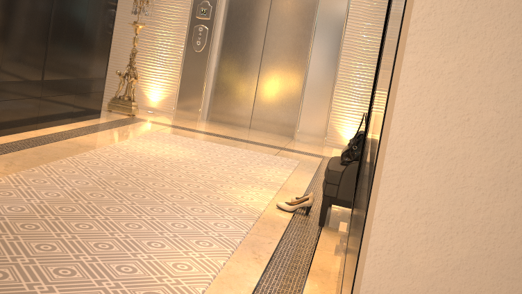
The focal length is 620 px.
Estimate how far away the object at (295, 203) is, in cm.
403.8
